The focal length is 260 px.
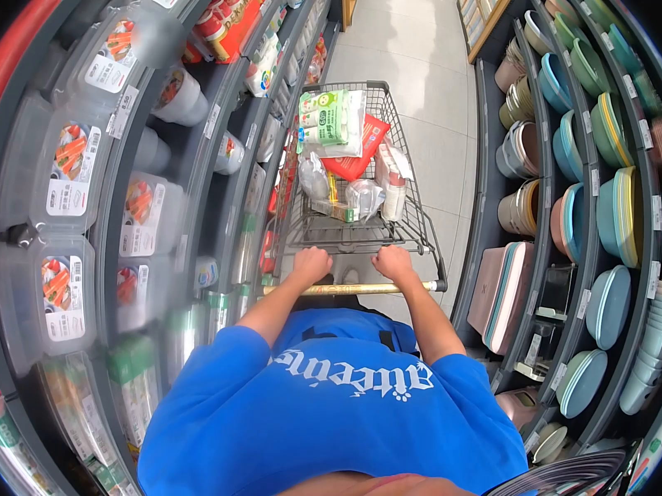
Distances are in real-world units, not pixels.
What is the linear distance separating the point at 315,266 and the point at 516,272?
40.17 inches

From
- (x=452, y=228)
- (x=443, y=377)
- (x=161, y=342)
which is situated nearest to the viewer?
(x=443, y=377)

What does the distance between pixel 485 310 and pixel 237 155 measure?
57.68 inches

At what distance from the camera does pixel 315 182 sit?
103.4 cm

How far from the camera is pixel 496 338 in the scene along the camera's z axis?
102.6cm

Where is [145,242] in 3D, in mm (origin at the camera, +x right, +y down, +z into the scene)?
(-403, -16, 449)

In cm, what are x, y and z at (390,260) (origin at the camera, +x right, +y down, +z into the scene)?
(15.5, 3.1, 64.6)

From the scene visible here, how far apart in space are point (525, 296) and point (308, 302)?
1.025 metres

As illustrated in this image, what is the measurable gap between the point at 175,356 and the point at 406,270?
71.5cm

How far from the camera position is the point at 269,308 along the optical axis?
48.0cm

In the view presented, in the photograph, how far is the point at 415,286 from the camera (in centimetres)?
57.1

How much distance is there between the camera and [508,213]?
1.264 meters

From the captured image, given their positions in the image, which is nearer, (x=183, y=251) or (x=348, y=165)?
(x=183, y=251)

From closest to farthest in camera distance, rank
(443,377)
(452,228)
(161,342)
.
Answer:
1. (443,377)
2. (161,342)
3. (452,228)

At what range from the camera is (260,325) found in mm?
438

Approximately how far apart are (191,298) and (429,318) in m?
0.655

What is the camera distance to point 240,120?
0.893 metres

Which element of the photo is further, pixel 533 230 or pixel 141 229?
pixel 533 230

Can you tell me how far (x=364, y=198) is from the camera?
0.977 meters

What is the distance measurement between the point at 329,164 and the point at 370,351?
0.827m

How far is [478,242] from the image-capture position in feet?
4.726

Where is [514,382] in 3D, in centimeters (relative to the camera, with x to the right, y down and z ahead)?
(92.0, 65.1, 88.3)
